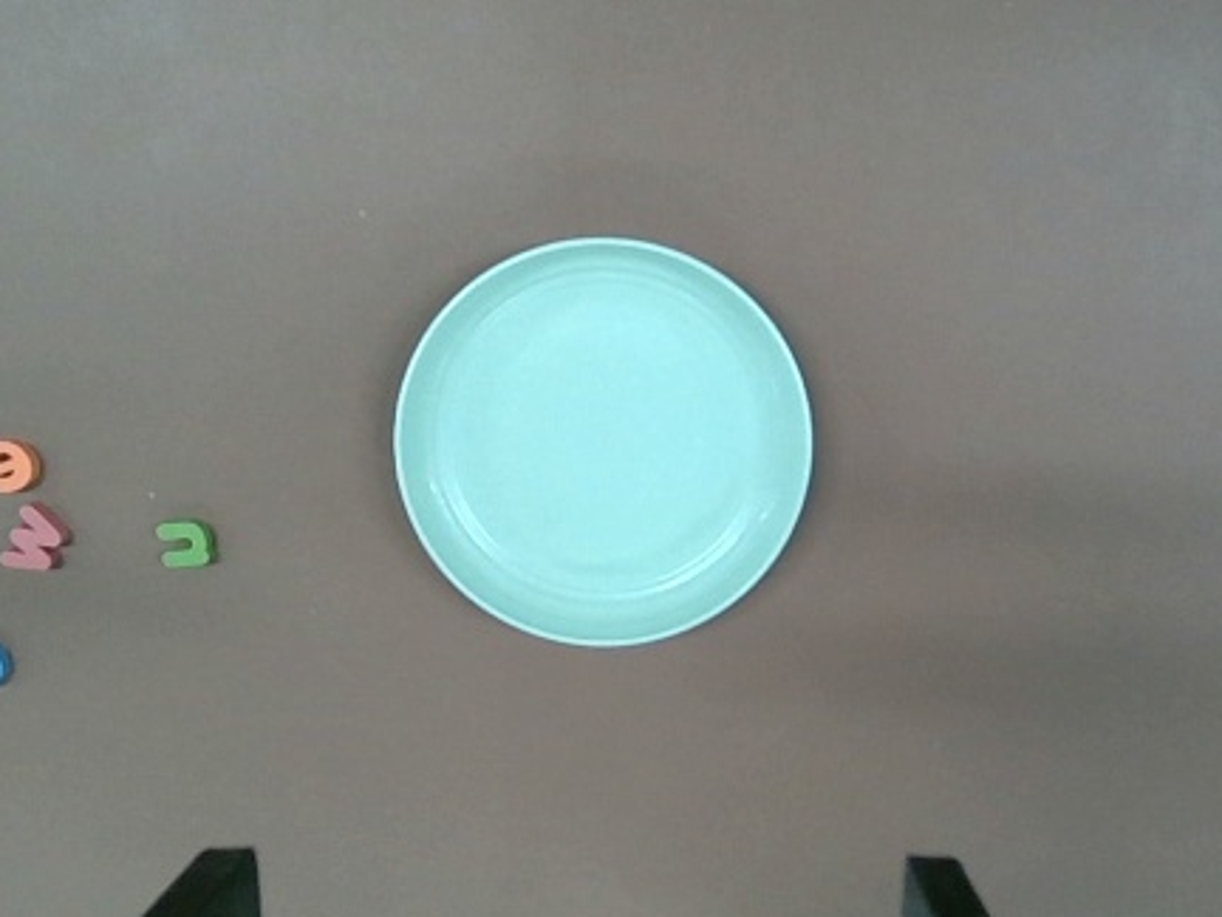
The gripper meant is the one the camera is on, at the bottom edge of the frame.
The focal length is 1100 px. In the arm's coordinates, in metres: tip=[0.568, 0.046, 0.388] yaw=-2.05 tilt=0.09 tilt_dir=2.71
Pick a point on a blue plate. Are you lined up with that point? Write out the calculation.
Blue plate: at (603, 437)
Going straight down, the gripper lands at: (630, 443)
Gap right in the picture ≈ -0.013 m
Gap up in the picture ≈ 0.003 m
Picture right, in the arm's axes = (cos(yaw), sin(yaw)) = (cos(-2.05), sin(-2.05)) = (-0.461, -0.887)
Picture up, in the arm's axes = (-sin(yaw), cos(yaw)) = (0.887, -0.461)
Move = gap right × picture right + gap up × picture up = -0.013 × (-0.461, -0.887) + 0.003 × (0.887, -0.461) = (0.009, 0.010) m
Target = tip + move = (0.568, 0.046) + (0.009, 0.010) = (0.577, 0.056) m
Length of the move = √(0.009² + 0.010²) = 0.013 m
Lined up (within 0.02 m)? 0.013 < 0.02, so yes
